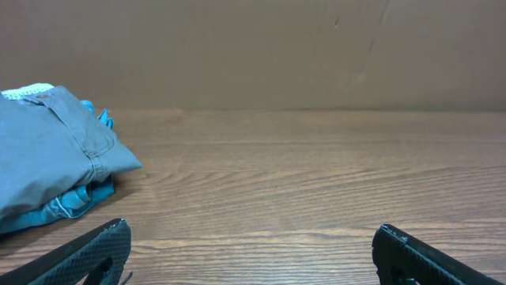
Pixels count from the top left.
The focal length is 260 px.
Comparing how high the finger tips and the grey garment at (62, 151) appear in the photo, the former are lower.
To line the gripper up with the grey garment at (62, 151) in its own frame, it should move 8.5 in to the left and 2.5 in down.
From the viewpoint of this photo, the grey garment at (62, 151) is 11.3 in away.
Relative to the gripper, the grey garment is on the left.
